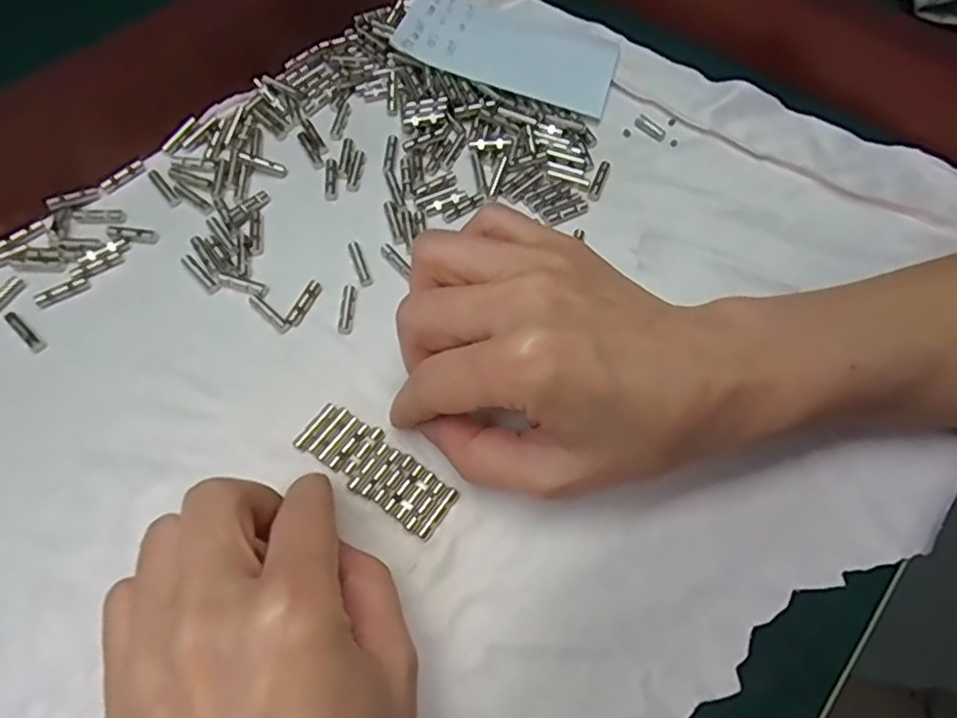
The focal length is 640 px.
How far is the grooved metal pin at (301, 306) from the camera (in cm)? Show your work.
Edge pixels: (318, 282), (289, 325)
Physical span ≈ 2.1 cm
Apparent span = sqrt((318 - 289)^2 + (325 - 282)^2) = 52 px
Depth = focal length * physical span / apparent span = 640 * 2.1 / 52 = 25.8 cm
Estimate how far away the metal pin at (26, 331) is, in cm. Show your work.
Edge pixels: (5, 313), (42, 350)
Physical span ≈ 2.0 cm
Apparent span = sqrt((42 - 5)^2 + (350 - 313)^2) = 52 px
Depth = focal length * physical span / apparent span = 640 * 2.0 / 52 = 24.6 cm
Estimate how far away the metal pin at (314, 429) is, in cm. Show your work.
Edge pixels: (334, 405), (296, 449)
Physical span ≈ 2.1 cm
Apparent span = sqrt((334 - 296)^2 + (449 - 405)^2) = 58 px
Depth = focal length * physical span / apparent span = 640 * 2.1 / 58 = 23.2 cm
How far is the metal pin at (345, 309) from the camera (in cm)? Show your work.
Edge pixels: (349, 284), (343, 334)
Physical span ≈ 2.0 cm
Apparent span = sqrt((349 - 343)^2 + (334 - 284)^2) = 50 px
Depth = focal length * physical span / apparent span = 640 * 2.0 / 50 = 25.6 cm
